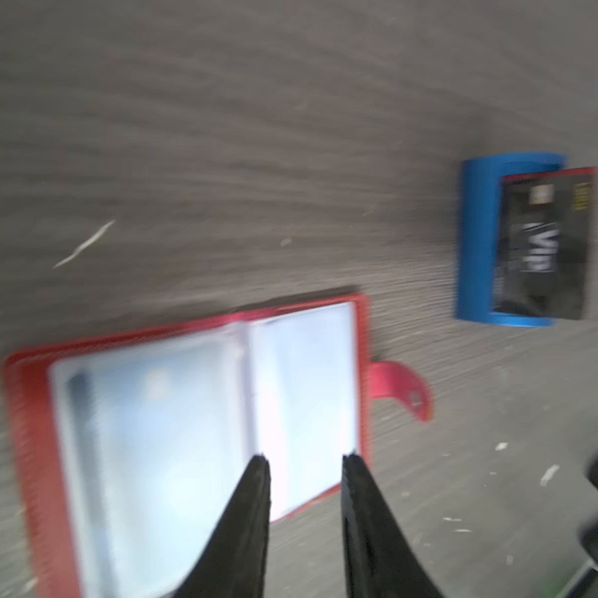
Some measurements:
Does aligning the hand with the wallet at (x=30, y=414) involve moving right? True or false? False
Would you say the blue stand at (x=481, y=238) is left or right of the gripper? Right
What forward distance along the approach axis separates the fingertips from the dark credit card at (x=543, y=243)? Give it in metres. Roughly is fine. 0.13 m
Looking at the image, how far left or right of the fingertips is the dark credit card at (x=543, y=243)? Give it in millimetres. 154 mm to the right
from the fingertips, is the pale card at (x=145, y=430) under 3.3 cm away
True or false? False
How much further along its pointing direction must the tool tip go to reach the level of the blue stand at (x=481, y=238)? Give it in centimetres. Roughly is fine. 15 cm
